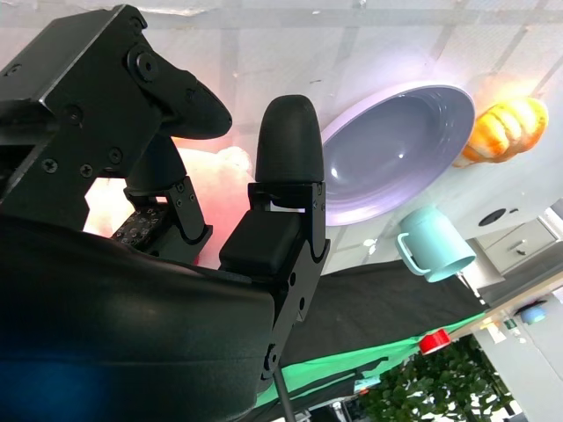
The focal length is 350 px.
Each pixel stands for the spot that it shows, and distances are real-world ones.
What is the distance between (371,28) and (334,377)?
1.129 meters

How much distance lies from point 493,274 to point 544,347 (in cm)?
49.2

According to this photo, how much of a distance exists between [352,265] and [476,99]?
341mm

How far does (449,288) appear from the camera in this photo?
1107 mm

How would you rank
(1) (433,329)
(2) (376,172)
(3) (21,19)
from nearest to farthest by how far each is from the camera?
(3) (21,19) < (2) (376,172) < (1) (433,329)

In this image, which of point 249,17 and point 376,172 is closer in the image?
point 249,17

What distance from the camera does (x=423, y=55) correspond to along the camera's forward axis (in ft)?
0.927

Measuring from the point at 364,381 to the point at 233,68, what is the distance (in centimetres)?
151.2

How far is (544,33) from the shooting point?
316 millimetres

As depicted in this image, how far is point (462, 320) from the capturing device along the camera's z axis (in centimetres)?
106.0

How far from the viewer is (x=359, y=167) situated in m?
0.375

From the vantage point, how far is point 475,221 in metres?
0.679

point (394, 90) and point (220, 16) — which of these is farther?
point (394, 90)

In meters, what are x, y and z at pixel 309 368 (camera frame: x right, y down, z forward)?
(0.063, 0.387, 0.861)

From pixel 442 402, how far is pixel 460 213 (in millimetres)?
3621

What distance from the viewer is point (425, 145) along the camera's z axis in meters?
0.370

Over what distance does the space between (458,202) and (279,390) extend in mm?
512

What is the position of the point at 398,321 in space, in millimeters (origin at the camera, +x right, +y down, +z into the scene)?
(324, 307, 983)

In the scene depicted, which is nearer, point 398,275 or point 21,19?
point 21,19

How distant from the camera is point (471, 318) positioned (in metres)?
1.086

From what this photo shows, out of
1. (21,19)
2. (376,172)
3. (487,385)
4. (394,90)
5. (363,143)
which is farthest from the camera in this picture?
(487,385)

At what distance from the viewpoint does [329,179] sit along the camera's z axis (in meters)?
0.369

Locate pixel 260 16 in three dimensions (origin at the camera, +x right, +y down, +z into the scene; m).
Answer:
(-0.014, -0.119, 0.208)
